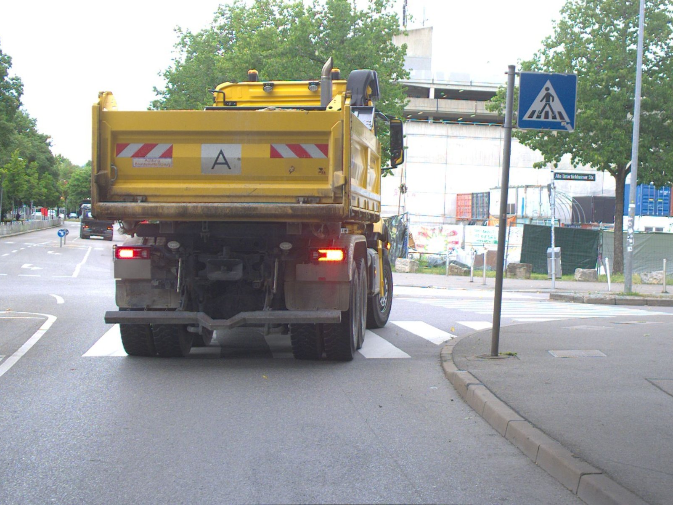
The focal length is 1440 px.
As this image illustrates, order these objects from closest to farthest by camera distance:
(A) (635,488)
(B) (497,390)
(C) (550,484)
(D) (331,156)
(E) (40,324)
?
(A) (635,488) < (C) (550,484) < (B) (497,390) < (D) (331,156) < (E) (40,324)

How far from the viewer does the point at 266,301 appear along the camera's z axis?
15.1 metres

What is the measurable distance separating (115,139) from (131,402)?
3.25m

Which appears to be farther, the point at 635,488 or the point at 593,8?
the point at 593,8

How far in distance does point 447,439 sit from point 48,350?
7.45 meters

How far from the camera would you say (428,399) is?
1193 cm

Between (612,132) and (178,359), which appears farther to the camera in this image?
(612,132)

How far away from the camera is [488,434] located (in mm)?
9951

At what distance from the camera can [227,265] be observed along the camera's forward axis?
14.2m

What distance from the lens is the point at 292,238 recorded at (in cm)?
1446

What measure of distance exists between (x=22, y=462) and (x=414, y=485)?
2.48 meters

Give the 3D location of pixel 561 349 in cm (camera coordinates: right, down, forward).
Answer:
(253, 109, 1620)

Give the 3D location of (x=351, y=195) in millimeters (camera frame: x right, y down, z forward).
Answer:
(139, -543, 13804)

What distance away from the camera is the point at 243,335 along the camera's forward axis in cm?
1850

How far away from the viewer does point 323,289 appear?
14586mm

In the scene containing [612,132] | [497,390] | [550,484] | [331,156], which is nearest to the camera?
[550,484]

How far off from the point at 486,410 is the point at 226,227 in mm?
4316

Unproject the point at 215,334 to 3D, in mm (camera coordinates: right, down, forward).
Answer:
(-1372, 930, 16456)

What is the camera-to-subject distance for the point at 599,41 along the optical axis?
48767 millimetres

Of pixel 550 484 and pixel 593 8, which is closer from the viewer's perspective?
pixel 550 484

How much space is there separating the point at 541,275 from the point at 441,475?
122 ft

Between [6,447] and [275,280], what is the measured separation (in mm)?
5461

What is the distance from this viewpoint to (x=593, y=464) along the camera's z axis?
825 cm
